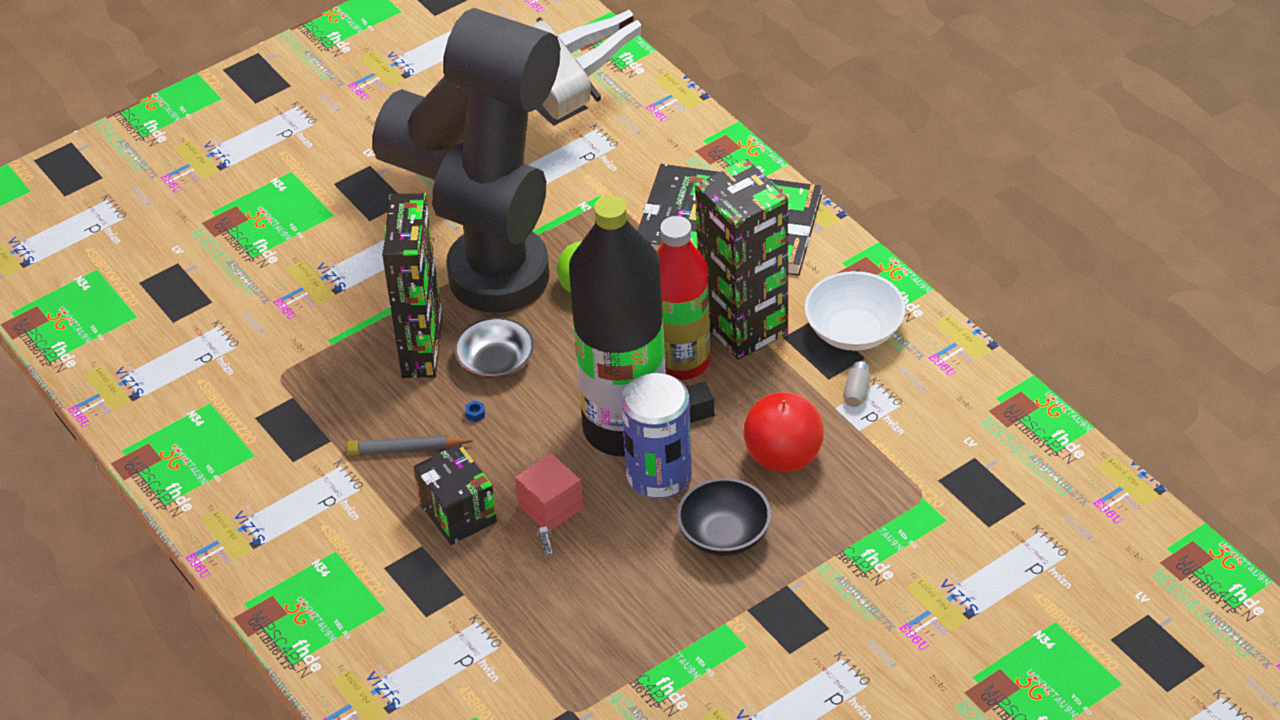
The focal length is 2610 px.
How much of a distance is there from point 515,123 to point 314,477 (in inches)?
16.33

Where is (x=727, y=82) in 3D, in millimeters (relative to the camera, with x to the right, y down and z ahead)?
(137, -433, 4077)

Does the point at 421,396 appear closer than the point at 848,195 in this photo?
Yes

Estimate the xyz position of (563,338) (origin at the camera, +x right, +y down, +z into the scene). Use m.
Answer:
(-0.081, -0.023, 2.770)

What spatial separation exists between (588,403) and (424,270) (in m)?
0.22

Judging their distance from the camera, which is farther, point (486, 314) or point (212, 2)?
point (212, 2)

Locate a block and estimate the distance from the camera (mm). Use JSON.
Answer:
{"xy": [700, 402], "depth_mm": 2665}

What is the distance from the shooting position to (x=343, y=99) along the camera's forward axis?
3.04m

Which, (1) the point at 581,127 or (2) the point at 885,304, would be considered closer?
(2) the point at 885,304

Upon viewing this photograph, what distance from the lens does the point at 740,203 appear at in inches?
102.76

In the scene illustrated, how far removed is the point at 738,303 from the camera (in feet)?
8.78

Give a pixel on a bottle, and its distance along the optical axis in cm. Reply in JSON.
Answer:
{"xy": [614, 319], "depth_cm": 250.6}

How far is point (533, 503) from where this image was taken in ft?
8.46

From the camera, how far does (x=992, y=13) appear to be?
13.659 ft

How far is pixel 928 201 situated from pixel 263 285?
1343mm

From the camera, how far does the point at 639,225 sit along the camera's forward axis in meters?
2.86

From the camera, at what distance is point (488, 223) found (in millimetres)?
2706

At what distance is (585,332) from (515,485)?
0.642 ft

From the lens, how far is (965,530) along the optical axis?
2573 mm
